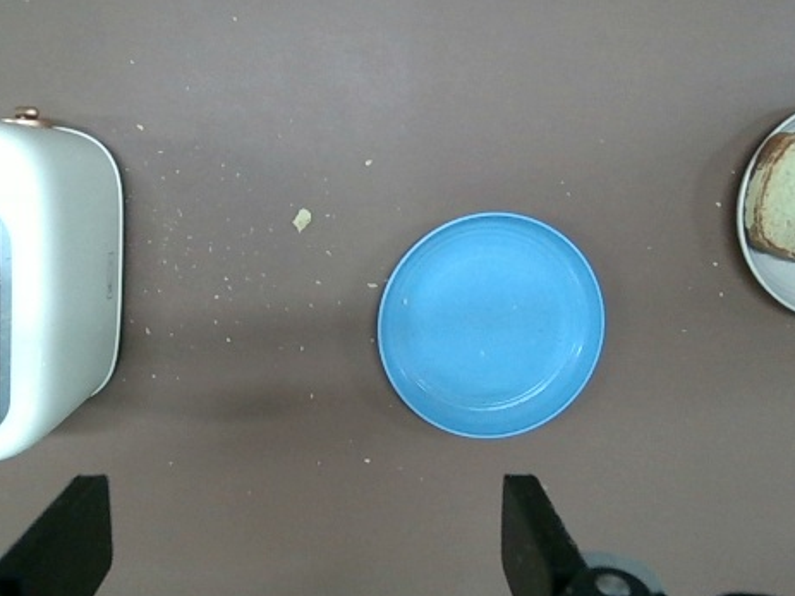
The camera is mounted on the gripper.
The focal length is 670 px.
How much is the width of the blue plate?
approximately 197 millimetres
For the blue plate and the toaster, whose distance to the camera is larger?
the blue plate
